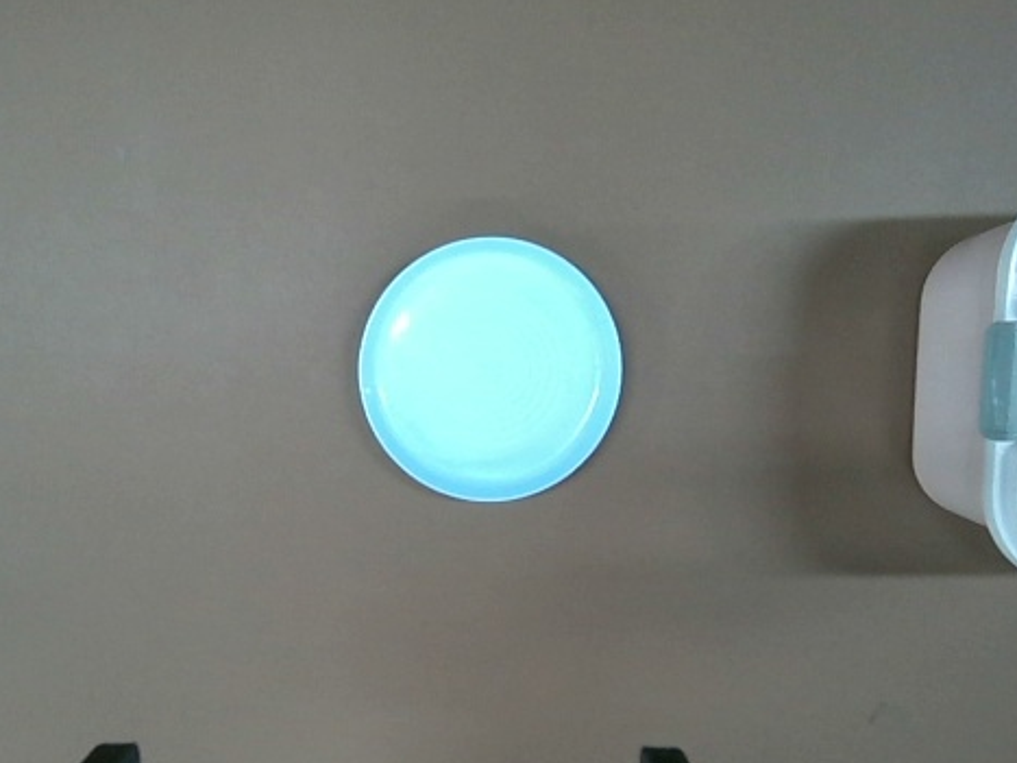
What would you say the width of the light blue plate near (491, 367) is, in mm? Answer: about 186 millimetres
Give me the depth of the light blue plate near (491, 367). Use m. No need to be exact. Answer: about 0.61 metres
